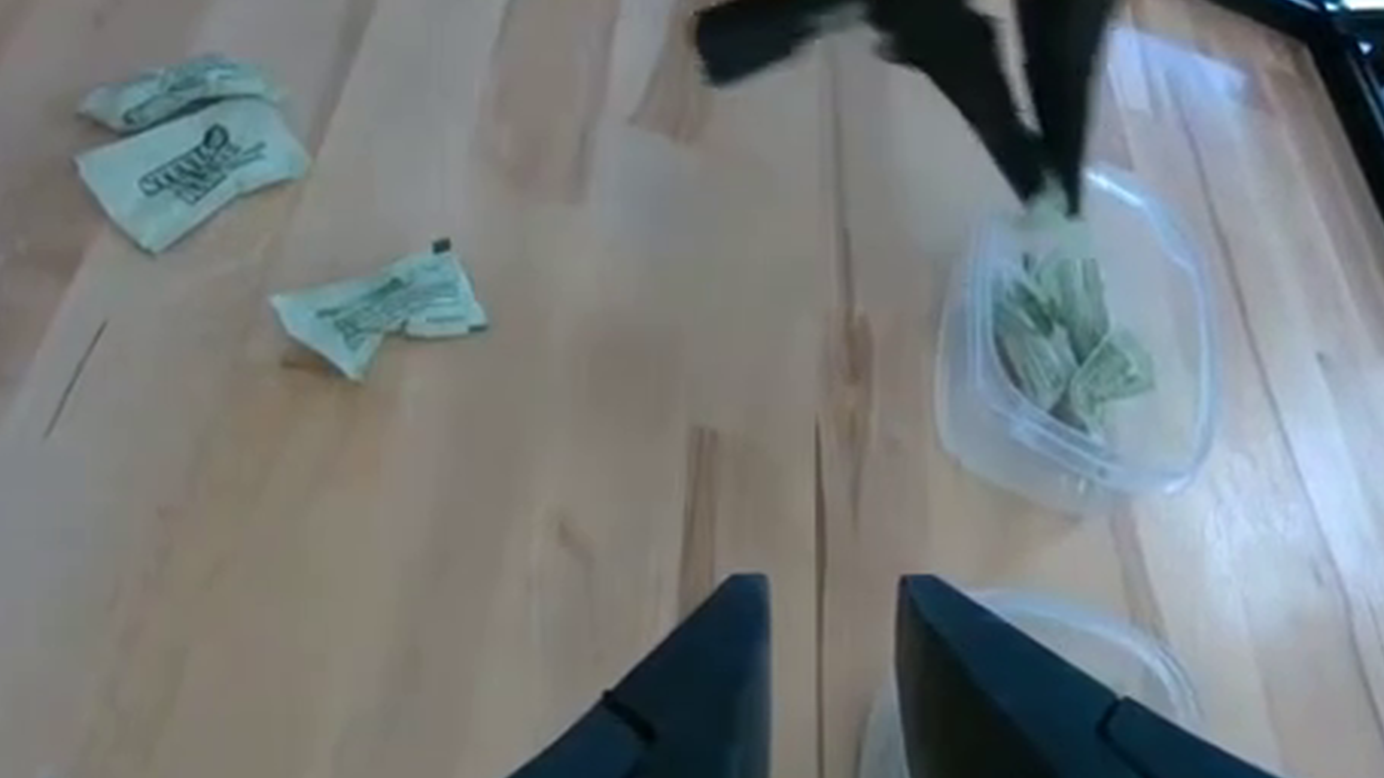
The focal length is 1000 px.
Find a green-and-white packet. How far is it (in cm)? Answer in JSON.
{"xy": [168, 174], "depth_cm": 28.6}
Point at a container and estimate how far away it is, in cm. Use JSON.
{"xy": [1066, 466], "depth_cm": 36.7}
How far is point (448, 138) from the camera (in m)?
0.34
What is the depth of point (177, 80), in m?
0.30
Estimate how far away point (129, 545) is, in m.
0.24
